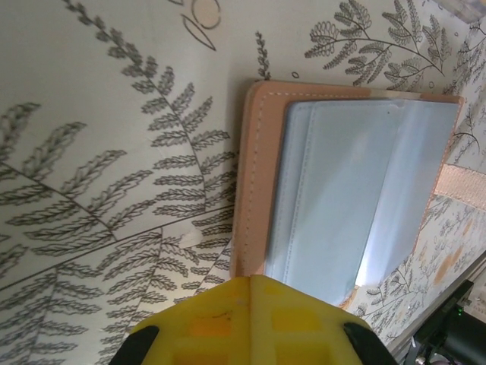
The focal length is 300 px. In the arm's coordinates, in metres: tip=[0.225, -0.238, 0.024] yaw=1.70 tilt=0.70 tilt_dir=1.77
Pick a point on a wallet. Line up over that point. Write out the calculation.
Wallet: at (345, 189)
Spot straight below the gripper: (231, 274)
Error right in the image ≈ 0.048 m
Error up in the image ≈ 0.021 m
Image right, in the arm's axes = (cos(yaw), sin(yaw)) = (cos(1.70), sin(1.70)) = (-0.129, 0.992)
Image up, in the arm's axes = (-sin(yaw), cos(yaw)) = (-0.992, -0.129)
Move = error right × image right + error up × image up = 0.048 × (-0.129, 0.992) + 0.021 × (-0.992, -0.129) = (-0.027, 0.045) m
Goal = tip + move = (0.225, -0.238) + (-0.027, 0.045) = (0.198, -0.193) m
Distance to move = √((-0.027)² + 0.045²) = 0.052 m
Lined up before the move (within 0.02 m)? 0.052 ≥ 0.02, so no
